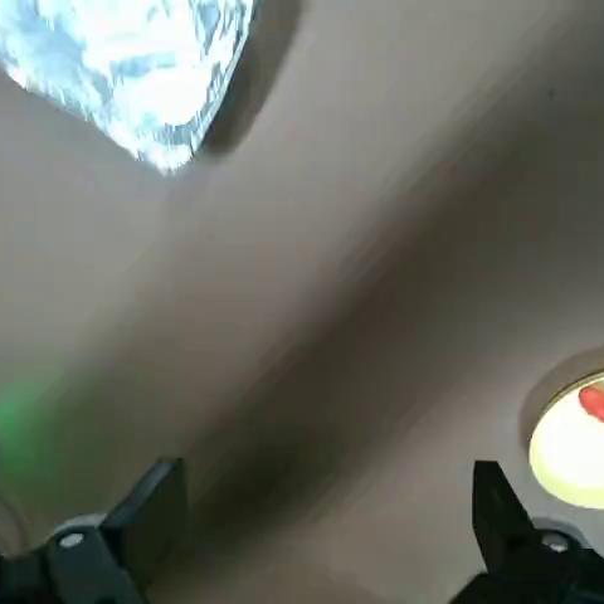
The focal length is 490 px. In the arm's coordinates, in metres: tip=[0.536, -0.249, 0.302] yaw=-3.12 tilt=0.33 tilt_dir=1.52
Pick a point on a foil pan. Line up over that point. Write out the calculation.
Foil pan: at (142, 68)
Where the gripper would land: (362, 215)
Gap right in the picture ≈ -0.167 m
Gap up in the picture ≈ 0.119 m
Picture right, in the arm's axes = (cos(yaw), sin(yaw)) = (cos(-3.12), sin(-3.12)) = (-1.000, -0.022)
Picture up, in the arm's axes = (-sin(yaw), cos(yaw)) = (0.022, -1.000)
Move = gap right × picture right + gap up × picture up = -0.167 × (-1.000, -0.022) + 0.119 × (0.022, -1.000) = (0.170, -0.115) m
Target = tip + move = (0.536, -0.249) + (0.170, -0.115) = (0.706, -0.364) m
Length of the move = √(0.170² + (-0.115)²) = 0.205 m
Already lined up (within 0.02 m)? 0.205 ≥ 0.02, so no
